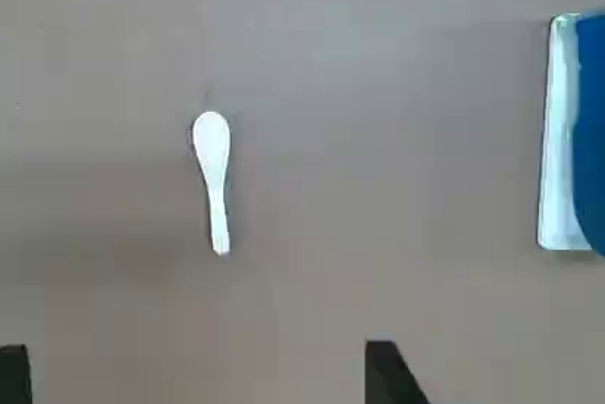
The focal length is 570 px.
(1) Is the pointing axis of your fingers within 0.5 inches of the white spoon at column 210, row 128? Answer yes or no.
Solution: No
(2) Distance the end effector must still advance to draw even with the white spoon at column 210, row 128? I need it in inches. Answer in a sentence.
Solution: The along-axis distance from the fingertips to the white spoon at column 210, row 128 works out to 16.4 inches.
